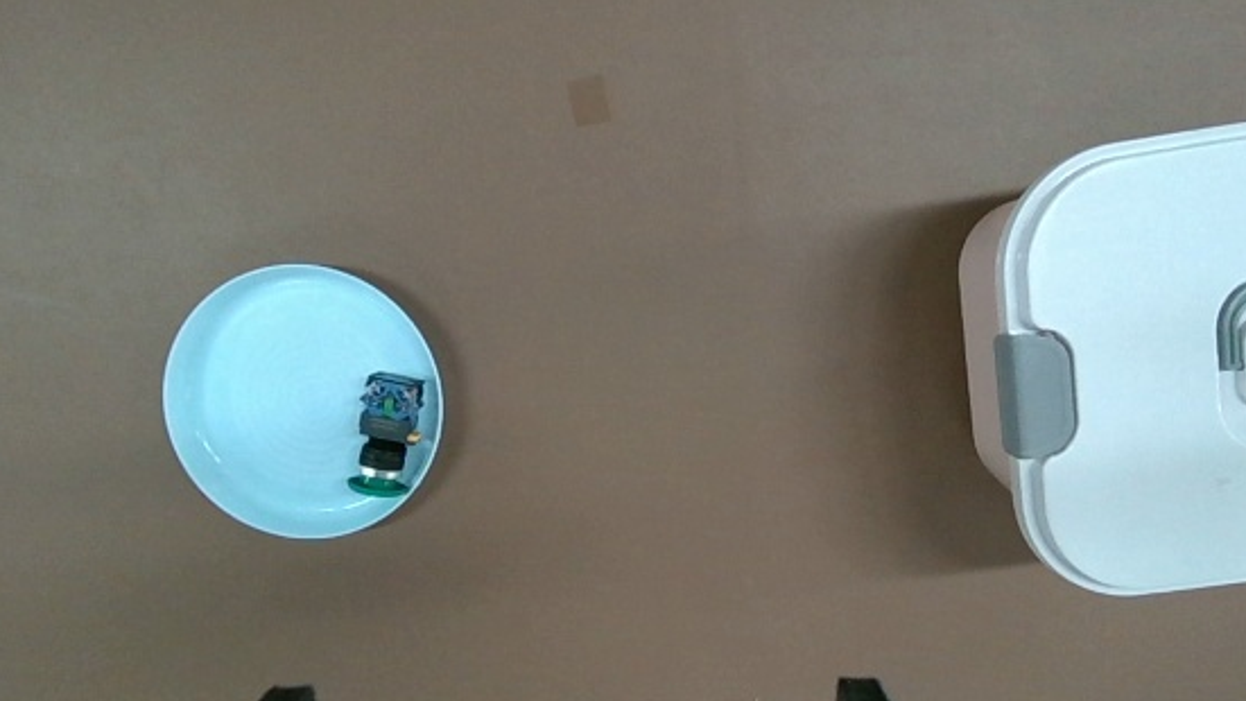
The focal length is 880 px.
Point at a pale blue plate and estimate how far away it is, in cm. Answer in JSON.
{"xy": [277, 351], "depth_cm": 59.0}
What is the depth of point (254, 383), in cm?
59.2
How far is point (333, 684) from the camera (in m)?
0.625
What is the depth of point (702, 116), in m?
0.575
